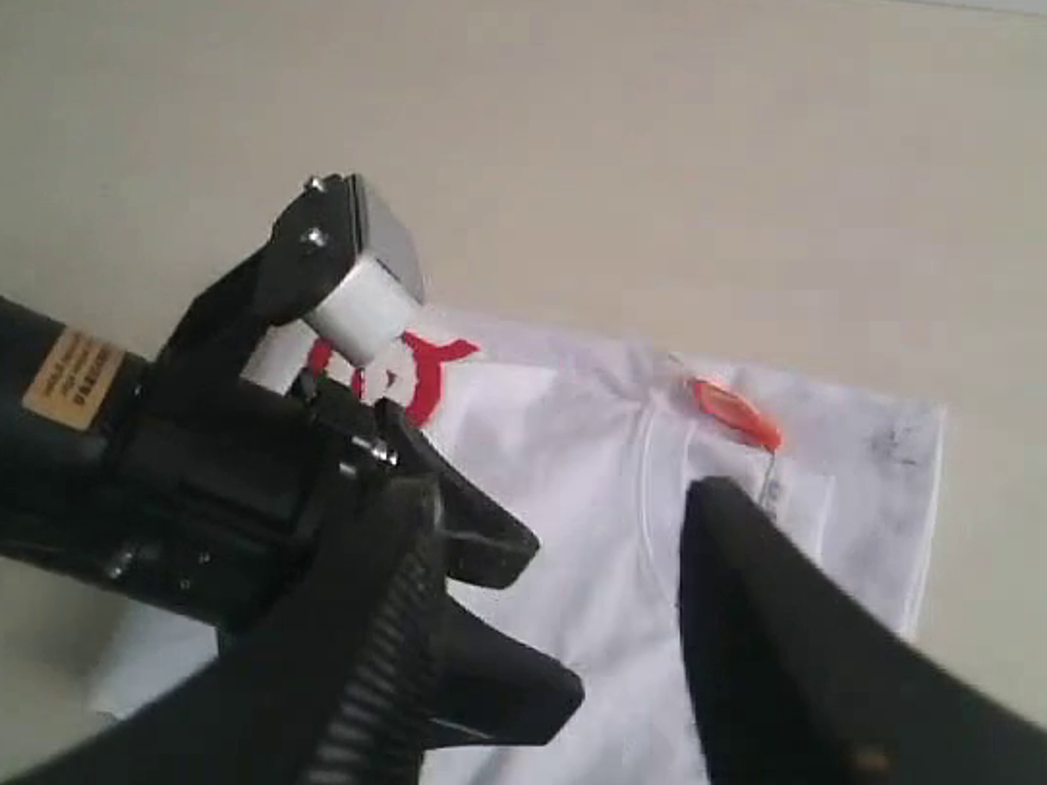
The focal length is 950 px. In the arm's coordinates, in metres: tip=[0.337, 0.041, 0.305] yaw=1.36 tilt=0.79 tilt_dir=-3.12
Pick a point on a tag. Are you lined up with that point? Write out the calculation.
Tag: pixel (733, 410)
Where the gripper would land, going straight down: (712, 663)
Offset right in the picture ≈ 0.015 m
Offset up in the picture ≈ 0.115 m
Picture right, in the arm's axes = (cos(yaw), sin(yaw)) = (cos(1.36), sin(1.36)) = (0.209, 0.978)
Picture up, in the arm's axes = (-sin(yaw), cos(yaw)) = (-0.978, 0.209)
Move = offset right * picture right + offset up * picture up = 0.015 * (0.209, 0.978) + 0.115 * (-0.978, 0.209) = (-0.109, 0.039) m
Goal = tip + move = (0.337, 0.041) + (-0.109, 0.039) = (0.228, 0.080) m
Length of the move = sqrt((-0.109)^2 + 0.039^2) = 0.116 m
Lined up (within 0.02 m)? 0.116 >= 0.02, so no
